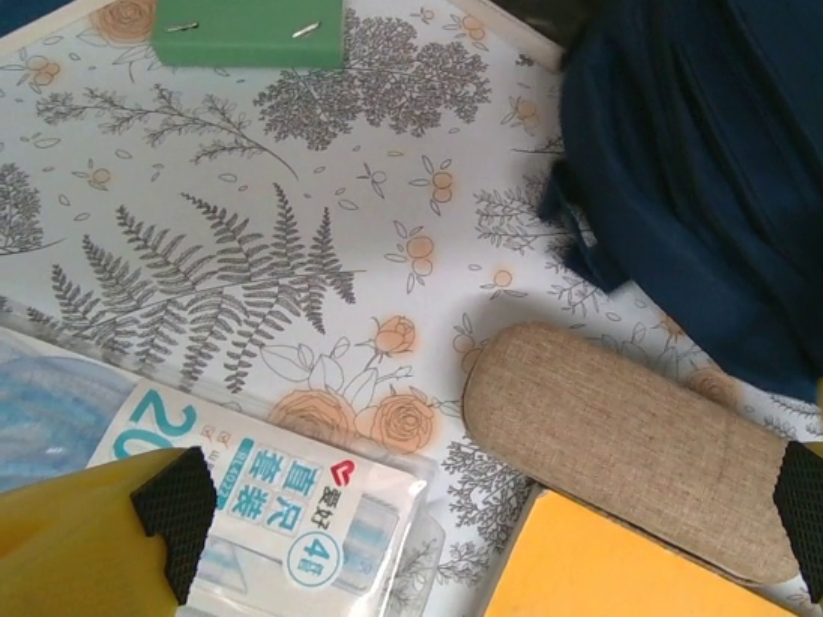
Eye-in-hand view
Input: Determine if the bag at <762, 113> is positioned left of the end effector.
[1] Yes
[2] No
Output: 2
Input: Distance the end effector must still advance to draw even with the plastic-wrapped packet at <316, 518>?
[1] 10.1cm
[2] 53.1cm
[3] 17.6cm
[4] 30.6cm
Output: 1
Input: Gripper needs to go left or right to reach the plastic-wrapped packet at <316, 518>?
[1] left
[2] right
Output: 1
Input: To aim at the bag, must I shift up or down in what my camera sees?
[1] down
[2] up
Output: 2
Input: How far ahead of the fingertips, in the direction they point, is the bag?
[1] 19.3cm
[2] 9.4cm
[3] 4.6cm
Output: 1
Input: Measure how far the plastic-wrapped packet at <316, 518> sits above or below the gripper's centerline in the wrist view.
[1] up by 13.2cm
[2] down by 13.2cm
Output: 2
